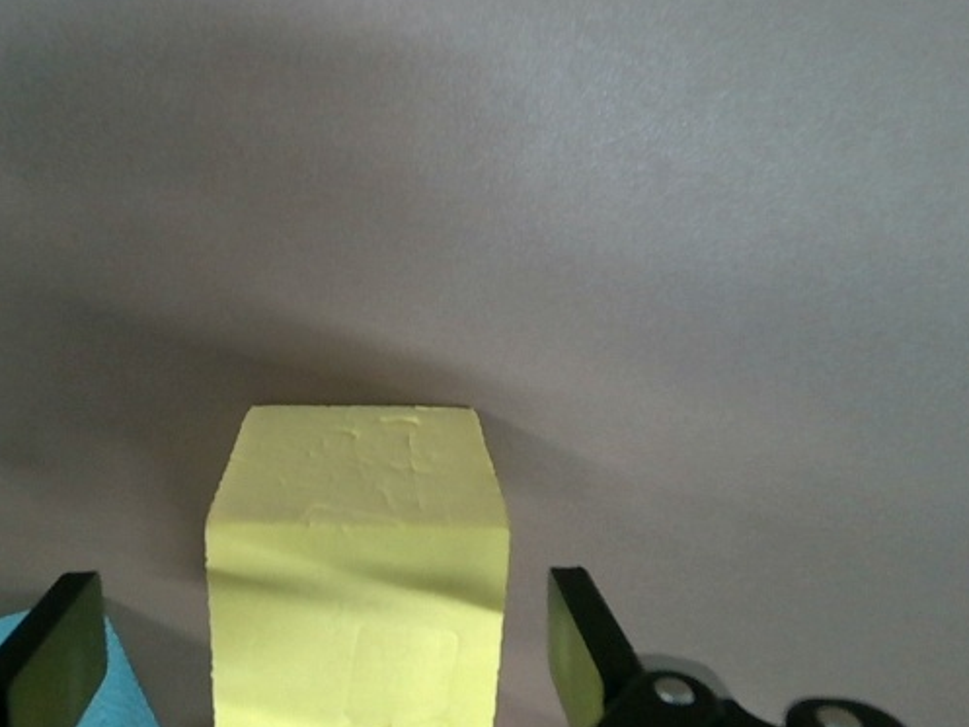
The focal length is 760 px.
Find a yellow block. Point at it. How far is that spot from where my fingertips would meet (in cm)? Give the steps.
Where the fingertips would meet: at (327, 579), depth ≈ 16.4 cm
Yellow block: at (361, 540), depth ≈ 15.1 cm
Ahead = object depth - fingertip depth = 15.1 - 16.4 = -1.3 cm
Right of the fingertips ≈ 0.8 cm
Down from the fingertips ≈ -1.3 cm
Distance = sqrt(ahead^2 + right^2 + down^2) = sqrt((-1.3)^2 + 0.8^2 + (-1.3)^2) = 2.0 cm
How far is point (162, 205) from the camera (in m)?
0.192
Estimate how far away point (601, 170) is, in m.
0.189
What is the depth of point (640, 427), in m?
0.208
